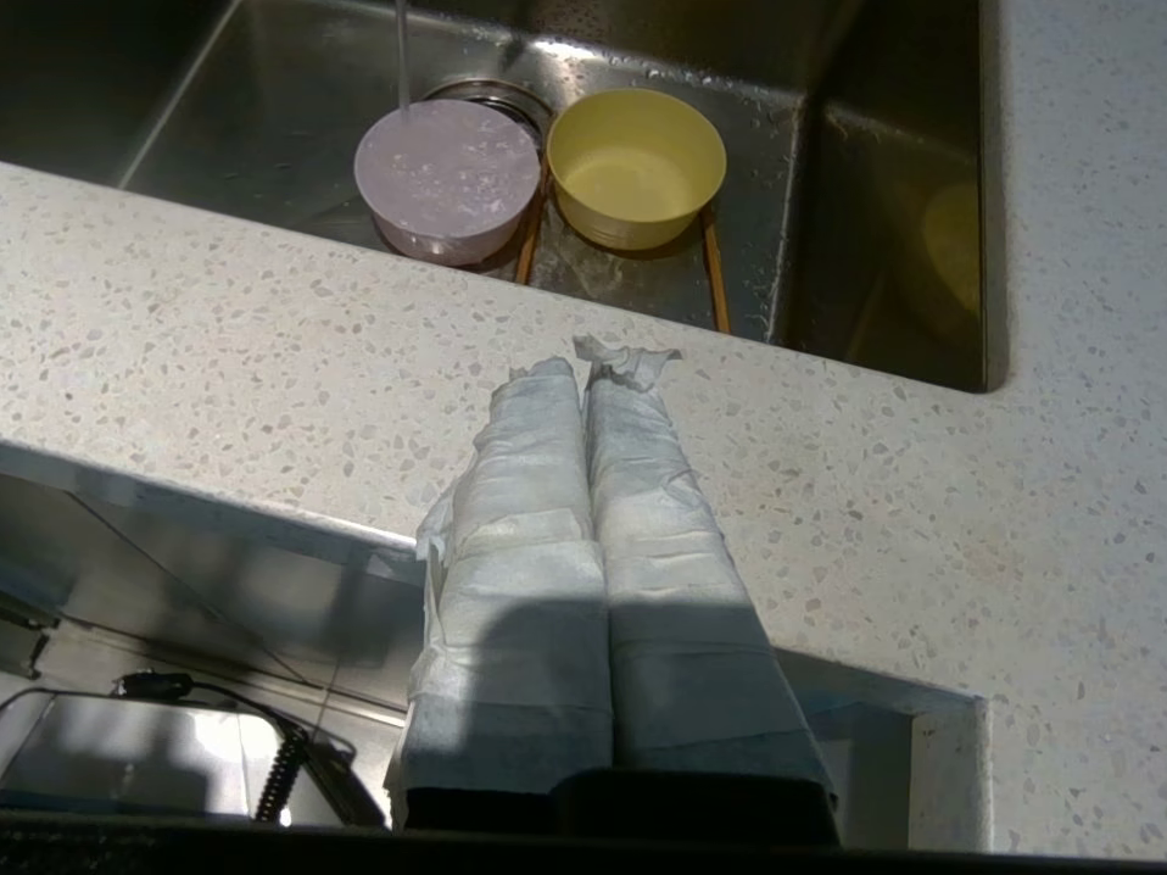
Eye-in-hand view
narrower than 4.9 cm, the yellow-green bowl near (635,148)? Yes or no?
No
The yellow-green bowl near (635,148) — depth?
About 22.3 in
